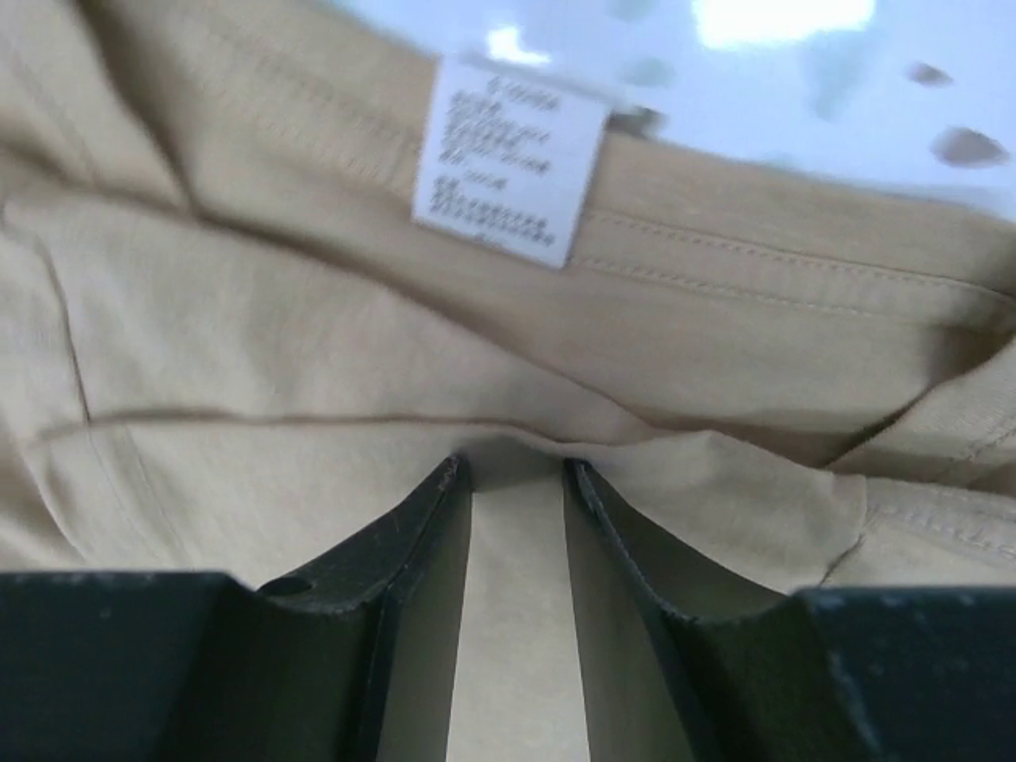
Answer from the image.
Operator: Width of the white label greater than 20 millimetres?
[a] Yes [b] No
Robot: a
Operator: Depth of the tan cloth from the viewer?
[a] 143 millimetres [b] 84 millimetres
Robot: a
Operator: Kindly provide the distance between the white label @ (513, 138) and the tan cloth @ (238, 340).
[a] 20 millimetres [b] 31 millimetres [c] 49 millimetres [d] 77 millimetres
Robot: d
